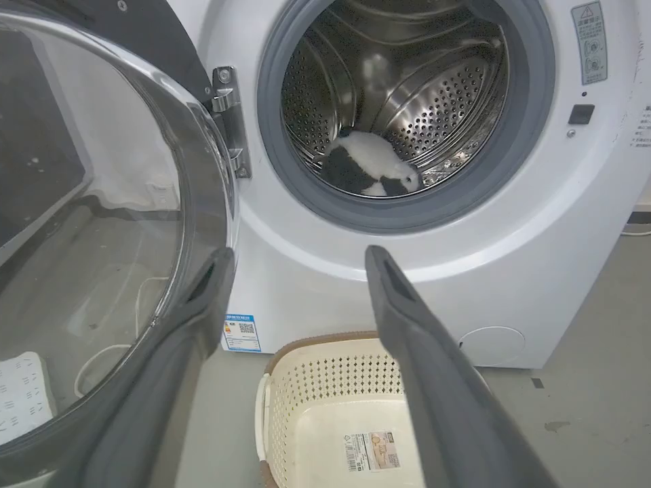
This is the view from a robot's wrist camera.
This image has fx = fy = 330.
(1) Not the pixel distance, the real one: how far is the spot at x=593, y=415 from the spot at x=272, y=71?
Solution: A string stretched from the spot at x=593, y=415 to the spot at x=272, y=71 would measure 74.9 cm.
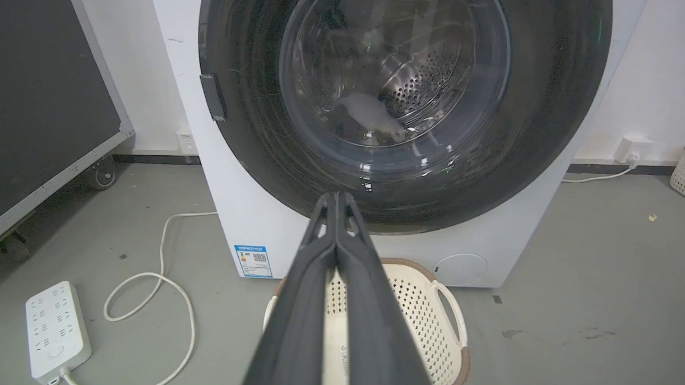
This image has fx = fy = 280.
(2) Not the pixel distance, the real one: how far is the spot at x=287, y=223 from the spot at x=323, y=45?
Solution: A string stretched from the spot at x=287, y=223 to the spot at x=323, y=45 would measure 32.1 cm.
